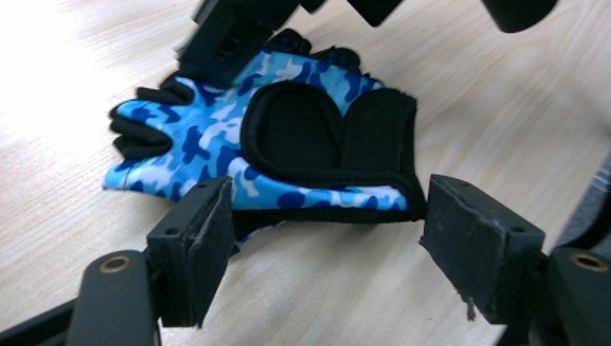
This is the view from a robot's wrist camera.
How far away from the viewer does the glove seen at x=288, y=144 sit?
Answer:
approx. 12.2 centimetres
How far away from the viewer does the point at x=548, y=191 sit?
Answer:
approx. 14.3 centimetres
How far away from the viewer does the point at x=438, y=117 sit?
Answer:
approx. 16.1 centimetres
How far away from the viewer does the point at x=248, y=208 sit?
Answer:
approx. 10.0 centimetres
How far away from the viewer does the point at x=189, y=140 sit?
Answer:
approx. 11.2 centimetres
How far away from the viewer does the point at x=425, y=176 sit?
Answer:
approx. 14.2 centimetres
